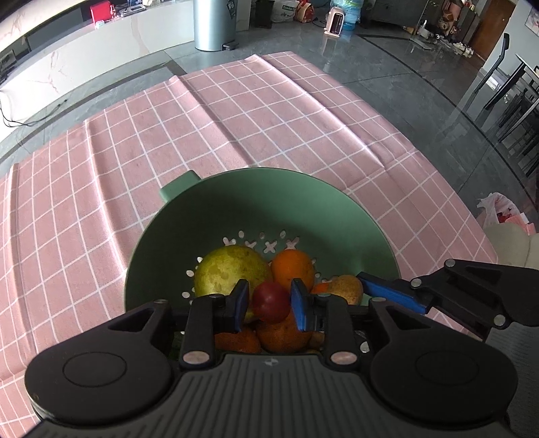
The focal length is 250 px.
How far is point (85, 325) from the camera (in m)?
0.19
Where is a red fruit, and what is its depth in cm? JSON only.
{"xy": [270, 302], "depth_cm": 13.9}
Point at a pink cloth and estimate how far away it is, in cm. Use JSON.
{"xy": [79, 202], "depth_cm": 24.3}
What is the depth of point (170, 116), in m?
0.32
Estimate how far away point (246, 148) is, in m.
0.30
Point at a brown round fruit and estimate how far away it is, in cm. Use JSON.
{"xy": [283, 336], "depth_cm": 17.7}
